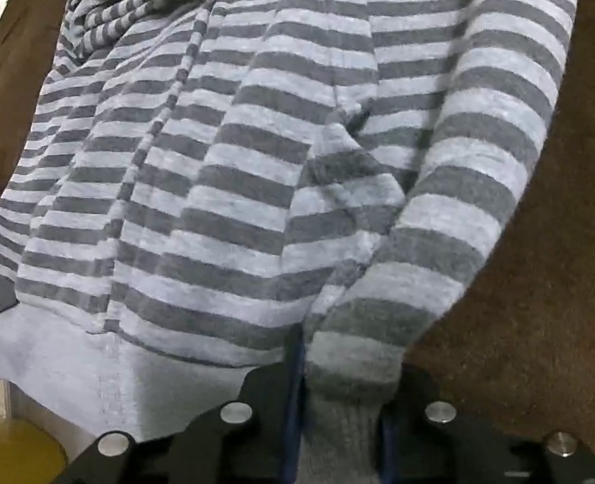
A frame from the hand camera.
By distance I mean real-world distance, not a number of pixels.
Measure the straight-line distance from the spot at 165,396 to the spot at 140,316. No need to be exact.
3 centimeters.
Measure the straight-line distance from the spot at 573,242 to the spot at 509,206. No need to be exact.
3 centimeters.
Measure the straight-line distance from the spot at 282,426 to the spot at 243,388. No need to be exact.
2 centimeters.
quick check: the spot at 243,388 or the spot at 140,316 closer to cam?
The spot at 243,388.
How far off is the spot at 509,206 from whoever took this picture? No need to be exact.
10 centimeters.
